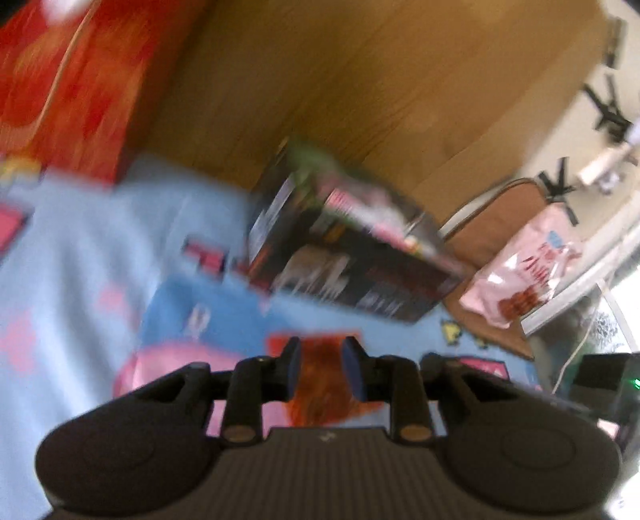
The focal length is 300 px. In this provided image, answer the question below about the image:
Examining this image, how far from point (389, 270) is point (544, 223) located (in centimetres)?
29.2

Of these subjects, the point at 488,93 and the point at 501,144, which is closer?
the point at 488,93

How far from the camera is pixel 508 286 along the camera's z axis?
0.401 m

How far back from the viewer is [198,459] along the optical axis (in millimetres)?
48

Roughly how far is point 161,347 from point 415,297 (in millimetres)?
219

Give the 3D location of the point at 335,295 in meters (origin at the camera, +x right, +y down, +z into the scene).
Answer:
(0.007, 0.017, 0.244)

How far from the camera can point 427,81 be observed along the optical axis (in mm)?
244

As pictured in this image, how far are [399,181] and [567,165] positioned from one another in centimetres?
30.7

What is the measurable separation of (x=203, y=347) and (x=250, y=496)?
0.440 ft

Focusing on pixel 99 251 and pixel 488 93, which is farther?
pixel 488 93

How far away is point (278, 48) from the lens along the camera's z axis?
210 millimetres

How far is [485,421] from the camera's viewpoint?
59 mm

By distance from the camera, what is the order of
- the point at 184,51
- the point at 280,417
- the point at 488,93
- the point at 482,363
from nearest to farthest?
1. the point at 280,417
2. the point at 184,51
3. the point at 488,93
4. the point at 482,363

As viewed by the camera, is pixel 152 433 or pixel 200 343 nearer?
pixel 152 433

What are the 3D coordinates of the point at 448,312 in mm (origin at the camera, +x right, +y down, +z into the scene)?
(168, 52, 387)

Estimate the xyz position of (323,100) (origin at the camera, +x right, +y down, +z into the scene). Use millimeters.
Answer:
(-4, -172, 258)

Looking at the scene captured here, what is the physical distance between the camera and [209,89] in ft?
0.749

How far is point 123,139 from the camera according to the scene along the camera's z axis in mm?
158

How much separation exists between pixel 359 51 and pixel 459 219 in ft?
0.935

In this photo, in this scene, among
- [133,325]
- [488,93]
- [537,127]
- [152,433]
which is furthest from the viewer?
[537,127]

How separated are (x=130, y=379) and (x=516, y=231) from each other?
52.0 centimetres

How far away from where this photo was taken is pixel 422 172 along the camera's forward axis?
0.342 meters

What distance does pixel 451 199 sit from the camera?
1.252 feet
